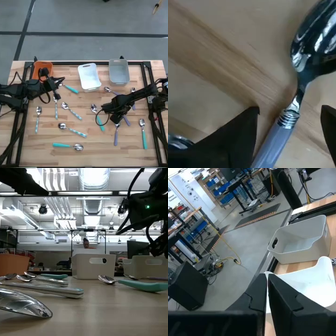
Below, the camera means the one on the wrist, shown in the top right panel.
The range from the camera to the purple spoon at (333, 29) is 7 cm.
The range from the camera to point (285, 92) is 10 cm.
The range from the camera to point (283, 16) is 8 cm.
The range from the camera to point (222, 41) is 9 cm.
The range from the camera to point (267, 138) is 11 cm.
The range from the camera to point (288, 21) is 8 cm.
